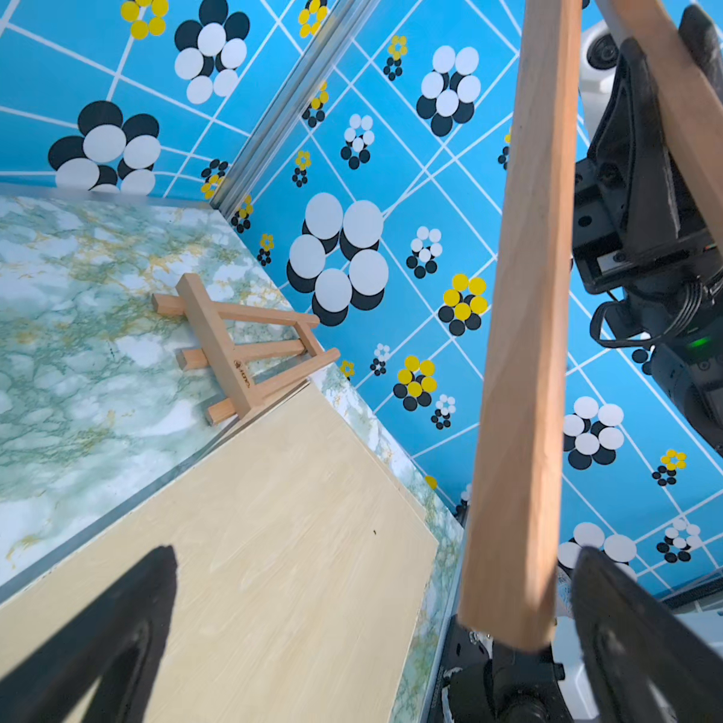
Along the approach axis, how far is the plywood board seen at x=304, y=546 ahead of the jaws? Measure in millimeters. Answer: ~248 millimeters
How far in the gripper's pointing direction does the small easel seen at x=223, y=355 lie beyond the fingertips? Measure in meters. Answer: ~0.370 meters
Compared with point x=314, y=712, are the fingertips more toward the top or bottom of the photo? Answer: top
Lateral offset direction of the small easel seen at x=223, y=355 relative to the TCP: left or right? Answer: left
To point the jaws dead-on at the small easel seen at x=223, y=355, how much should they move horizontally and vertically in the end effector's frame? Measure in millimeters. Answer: 173 millimeters left / 149 millimeters down
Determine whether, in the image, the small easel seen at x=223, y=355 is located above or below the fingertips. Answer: above
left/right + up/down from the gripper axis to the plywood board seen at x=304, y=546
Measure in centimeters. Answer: 6.9 centimeters left / 31.5 centimeters down
